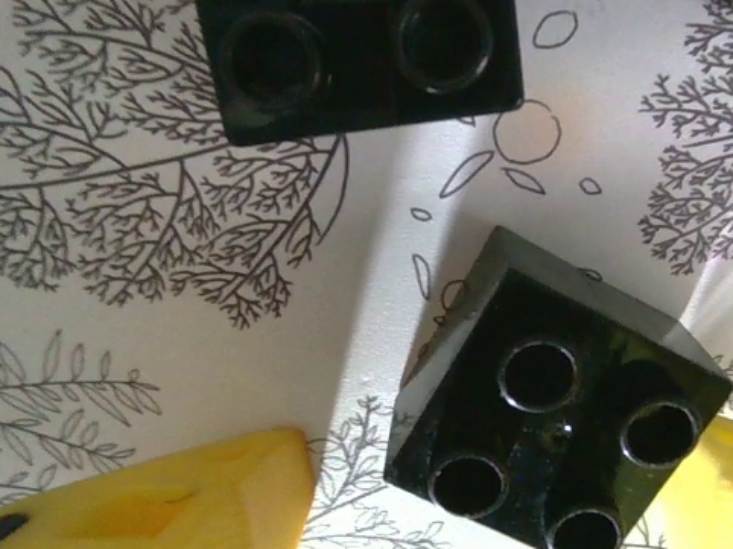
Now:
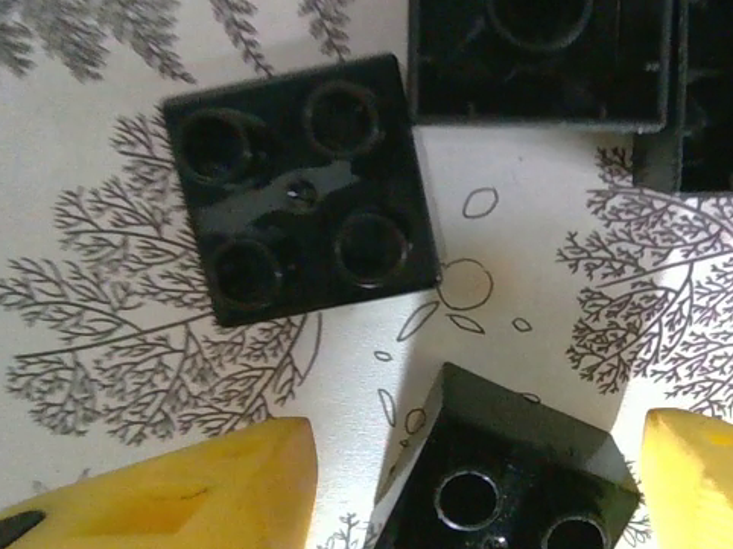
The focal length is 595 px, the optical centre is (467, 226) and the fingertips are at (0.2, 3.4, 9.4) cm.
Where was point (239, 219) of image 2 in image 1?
out of view
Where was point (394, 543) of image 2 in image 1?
[438, 425]
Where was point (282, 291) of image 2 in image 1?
[316, 93]
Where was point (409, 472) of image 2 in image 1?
[462, 343]
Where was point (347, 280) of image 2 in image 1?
[408, 79]
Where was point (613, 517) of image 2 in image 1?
[704, 405]
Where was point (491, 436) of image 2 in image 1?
[566, 304]
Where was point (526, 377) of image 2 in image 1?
[589, 250]
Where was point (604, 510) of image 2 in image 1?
[694, 396]
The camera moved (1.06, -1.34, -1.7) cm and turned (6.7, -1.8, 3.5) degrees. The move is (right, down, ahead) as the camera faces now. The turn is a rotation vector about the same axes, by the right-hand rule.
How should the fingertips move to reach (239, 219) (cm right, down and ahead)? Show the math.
In image 1: out of view, so can't triangulate
Estimated depth ≈ 7.5 cm
Right of the camera = (x − centre x) × depth / focal length = (239 − 467) × 7.5 / 595 = -2.9 cm
Down from the camera = (y − centre y) × depth / focal length = (219 − 226) × 7.5 / 595 = -0.1 cm
Offset = (right, down, depth) − fingertips = (-2.9, -0.1, 7.5) − (0.2, 3.4, 9.4) = (-3.1, -3.5, -1.9) cm
Would the fingertips close on that exact spot? no
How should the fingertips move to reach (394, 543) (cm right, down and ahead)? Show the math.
In image 1: (438, 425)
Lens distortion: small
Corrected for the turn = (438, 425) rotated by (-6.7, 1.8, -3.5) degrees = (471, 507)
Parallax in x = 471 − 394 = 77 px
Pixels from centre = 471 − 467 = 4 px
Depth = (focal length × move right − pixels from centre × move ahead) / parallax = (595 × 1.06 − 4 × (-1.7)) / 77 = (630.7 − (-6.8)) / 77 = 637.5 / 77 = 8.3 cm
Right of the camera = (x − centre x) × depth / focal length = (394 − 467) × 8.3 / 595 = -1.0 cm
Down from the camera = (y − centre y) × depth / focal length = (543 − 226) × 8.3 / 595 = 4.4 cm
Offset = (right, down, depth) − fingertips = (-1.0, 4.4, 8.3) − (0.2, 3.4, 9.4) = (-1.2, 1.0, -1.1) cm
Would the fingertips close on that exact spot? yes
